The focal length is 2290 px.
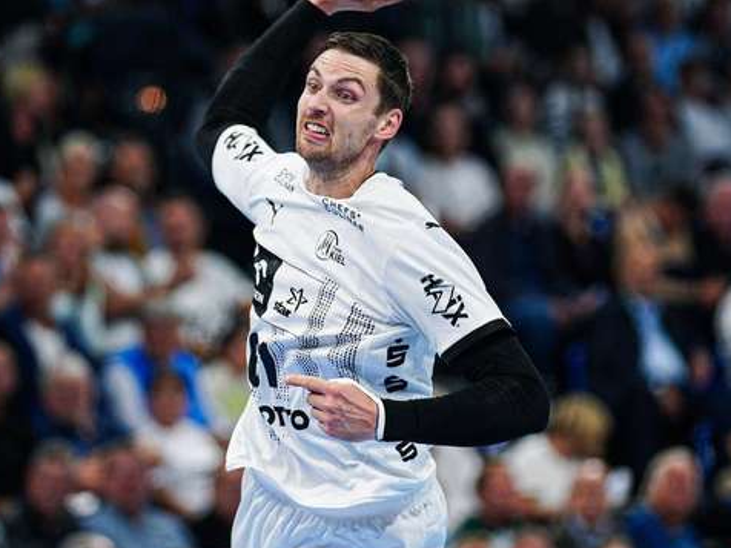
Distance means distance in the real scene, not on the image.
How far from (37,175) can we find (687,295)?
5.32 meters

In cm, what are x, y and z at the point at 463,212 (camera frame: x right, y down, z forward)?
(80, -50, 1874)

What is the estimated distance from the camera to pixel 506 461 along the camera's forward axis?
627 inches

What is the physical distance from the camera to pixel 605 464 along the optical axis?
54.2ft

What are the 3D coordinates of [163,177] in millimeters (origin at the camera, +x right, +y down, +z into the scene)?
(-1564, -749, 17689)

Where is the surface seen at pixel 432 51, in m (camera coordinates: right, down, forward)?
(0.58, -1.94, 19.96)

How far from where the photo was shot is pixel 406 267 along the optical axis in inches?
296

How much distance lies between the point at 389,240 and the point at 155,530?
23.4 ft

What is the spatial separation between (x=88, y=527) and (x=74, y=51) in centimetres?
505

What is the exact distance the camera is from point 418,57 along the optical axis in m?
19.1

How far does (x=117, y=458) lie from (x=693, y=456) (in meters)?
4.78

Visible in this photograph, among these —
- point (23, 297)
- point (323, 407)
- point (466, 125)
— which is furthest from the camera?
point (466, 125)

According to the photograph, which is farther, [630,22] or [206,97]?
[630,22]

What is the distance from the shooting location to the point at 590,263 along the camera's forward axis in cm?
1827

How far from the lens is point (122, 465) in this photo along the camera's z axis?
14.2m

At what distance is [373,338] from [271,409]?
1.47 ft

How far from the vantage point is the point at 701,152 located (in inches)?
832

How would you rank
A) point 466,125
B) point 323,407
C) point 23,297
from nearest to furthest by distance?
point 323,407 < point 23,297 < point 466,125

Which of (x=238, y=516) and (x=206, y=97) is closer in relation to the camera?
(x=238, y=516)

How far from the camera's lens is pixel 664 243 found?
19.3 m

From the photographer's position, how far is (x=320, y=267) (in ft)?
25.3

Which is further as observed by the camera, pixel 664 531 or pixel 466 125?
pixel 466 125

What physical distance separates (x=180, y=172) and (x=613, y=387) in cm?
376
